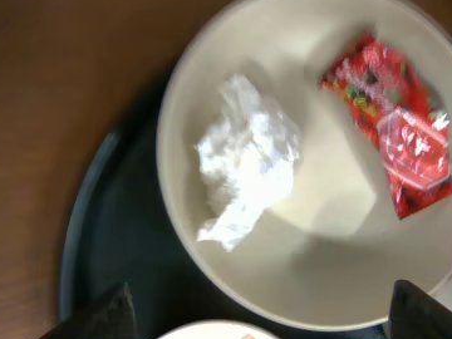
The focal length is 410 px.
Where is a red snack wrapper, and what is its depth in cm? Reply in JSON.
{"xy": [371, 75], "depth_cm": 27.4}
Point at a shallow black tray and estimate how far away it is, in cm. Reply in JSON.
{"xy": [122, 246], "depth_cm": 25.7}
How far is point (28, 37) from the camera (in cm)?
26.5
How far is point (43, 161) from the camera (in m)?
0.258
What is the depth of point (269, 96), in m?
0.282
